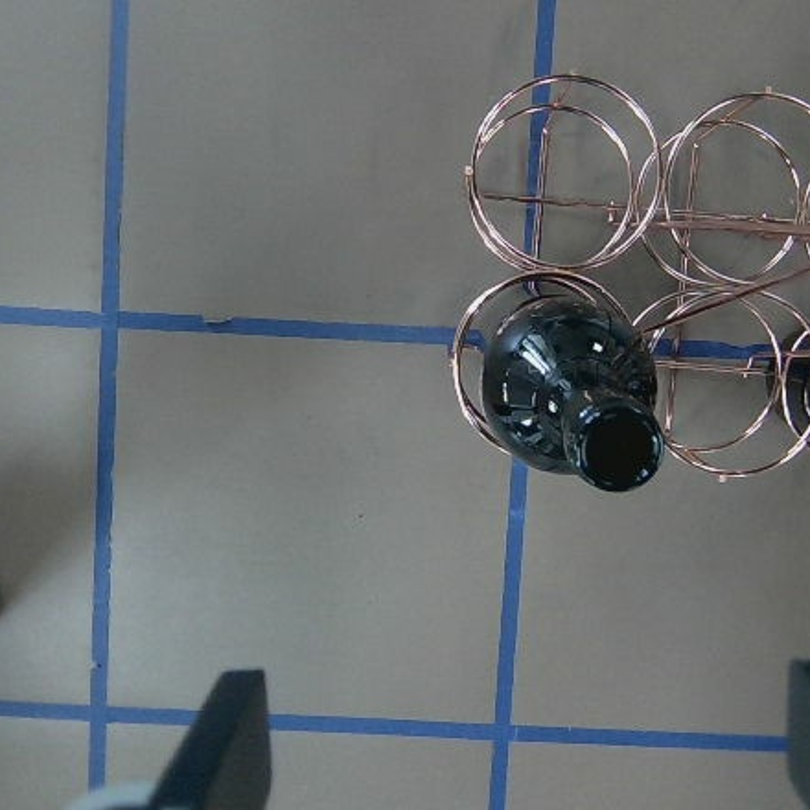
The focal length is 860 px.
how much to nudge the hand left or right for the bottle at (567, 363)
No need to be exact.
3 cm to the right
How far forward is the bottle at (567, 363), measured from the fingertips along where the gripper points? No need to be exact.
Around 17 cm
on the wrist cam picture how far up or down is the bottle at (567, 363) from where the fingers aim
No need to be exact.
4 cm up
